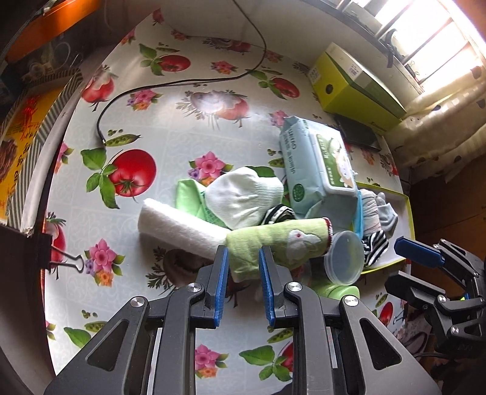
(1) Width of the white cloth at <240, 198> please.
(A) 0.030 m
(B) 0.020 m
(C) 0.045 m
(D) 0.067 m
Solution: D
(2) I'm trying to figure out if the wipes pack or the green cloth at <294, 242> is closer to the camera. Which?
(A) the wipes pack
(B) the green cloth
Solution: B
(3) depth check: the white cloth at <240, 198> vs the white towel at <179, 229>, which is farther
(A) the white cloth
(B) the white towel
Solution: A
